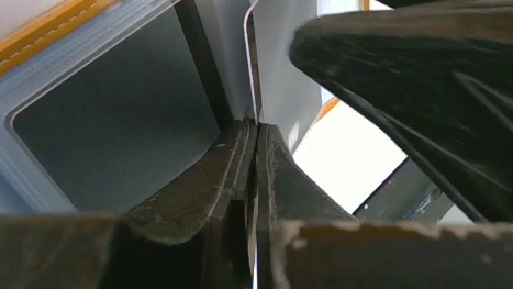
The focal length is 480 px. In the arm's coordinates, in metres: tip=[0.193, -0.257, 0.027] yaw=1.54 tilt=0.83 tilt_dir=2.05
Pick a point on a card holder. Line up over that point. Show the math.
Card holder: pixel (93, 104)
Where the gripper would land: (233, 114)
Error right in the picture ≈ -0.044 m
Error up in the picture ≈ 0.023 m
Picture right, in the arm's axes = (cos(yaw), sin(yaw)) = (cos(1.54), sin(1.54)) = (0.031, 1.000)
Picture up, in the arm's axes = (-sin(yaw), cos(yaw)) = (-1.000, 0.031)
Move = error right × picture right + error up × picture up = -0.044 × (0.031, 1.000) + 0.023 × (-1.000, 0.031) = (-0.024, -0.043) m
Goal = tip + move = (0.193, -0.257) + (-0.024, -0.043) = (0.169, -0.300) m
Distance to move = √((-0.024)² + (-0.043)²) = 0.049 m
Lined up already (within 0.02 m)? 0.049 ≥ 0.02, so no
